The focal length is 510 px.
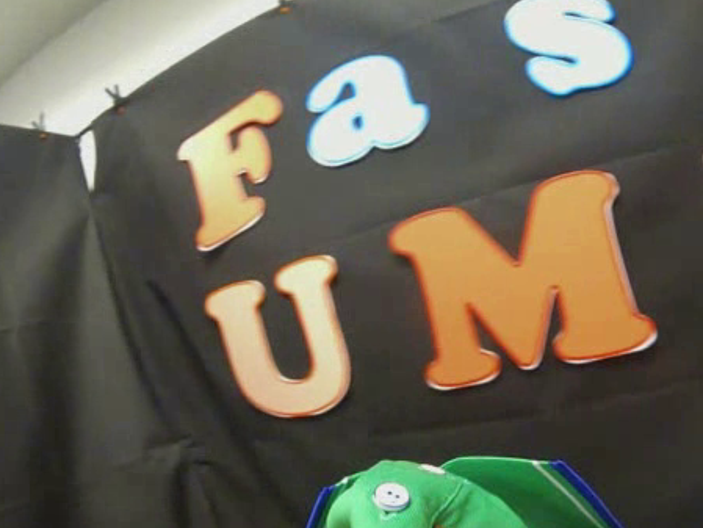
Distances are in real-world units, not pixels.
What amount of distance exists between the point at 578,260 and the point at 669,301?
173 mm

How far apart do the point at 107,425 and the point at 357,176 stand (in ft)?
2.790

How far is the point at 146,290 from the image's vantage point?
1.214 metres

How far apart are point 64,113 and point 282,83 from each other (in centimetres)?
109.5

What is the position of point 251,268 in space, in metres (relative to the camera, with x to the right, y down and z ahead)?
(-0.214, 0.009, 1.067)

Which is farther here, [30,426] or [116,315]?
[116,315]

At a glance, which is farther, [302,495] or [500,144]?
[302,495]

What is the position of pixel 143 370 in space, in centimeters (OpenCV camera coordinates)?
(-52.8, 29.1, 116.6)

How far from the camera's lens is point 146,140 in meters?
1.264

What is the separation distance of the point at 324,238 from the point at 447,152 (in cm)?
30.2

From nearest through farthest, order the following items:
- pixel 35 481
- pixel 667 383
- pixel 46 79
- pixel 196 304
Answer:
pixel 667 383 < pixel 35 481 < pixel 196 304 < pixel 46 79

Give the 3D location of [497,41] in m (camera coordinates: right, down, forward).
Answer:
(0.265, -0.499, 0.853)

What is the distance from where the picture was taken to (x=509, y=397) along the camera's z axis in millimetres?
806

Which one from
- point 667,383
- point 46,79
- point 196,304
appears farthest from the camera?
point 46,79

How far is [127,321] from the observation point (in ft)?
3.905

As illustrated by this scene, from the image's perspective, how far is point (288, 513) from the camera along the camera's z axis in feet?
3.298

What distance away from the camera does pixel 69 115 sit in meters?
1.573

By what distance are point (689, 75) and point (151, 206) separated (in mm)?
1247

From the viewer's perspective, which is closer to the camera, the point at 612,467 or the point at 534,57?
the point at 612,467

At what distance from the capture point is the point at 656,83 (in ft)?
2.348

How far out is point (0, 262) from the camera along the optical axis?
982mm

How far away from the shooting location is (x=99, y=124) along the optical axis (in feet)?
4.475

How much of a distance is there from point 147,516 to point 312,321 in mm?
677
